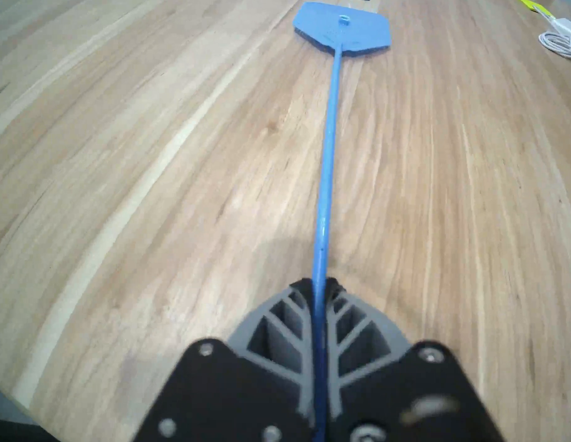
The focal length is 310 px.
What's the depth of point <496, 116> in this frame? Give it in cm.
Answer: 24.0cm
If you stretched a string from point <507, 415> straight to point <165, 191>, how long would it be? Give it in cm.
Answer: 21.4cm
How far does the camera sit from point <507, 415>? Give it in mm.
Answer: 117mm
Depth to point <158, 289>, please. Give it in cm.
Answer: 14.7cm
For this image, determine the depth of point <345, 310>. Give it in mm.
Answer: 96mm
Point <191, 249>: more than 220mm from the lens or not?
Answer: nope
